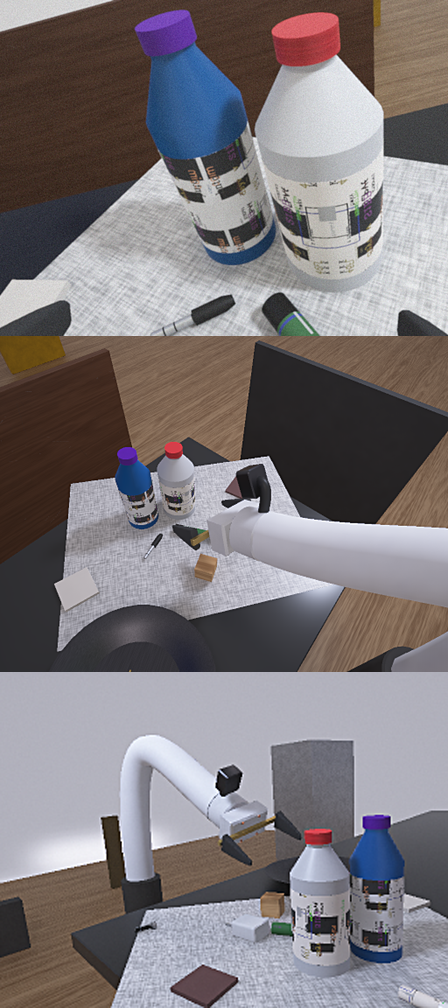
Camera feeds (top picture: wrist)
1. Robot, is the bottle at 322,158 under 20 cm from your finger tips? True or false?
True
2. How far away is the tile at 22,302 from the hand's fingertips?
25.1 cm
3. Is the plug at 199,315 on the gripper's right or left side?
Left
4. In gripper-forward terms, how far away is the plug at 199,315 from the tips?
11.3 cm
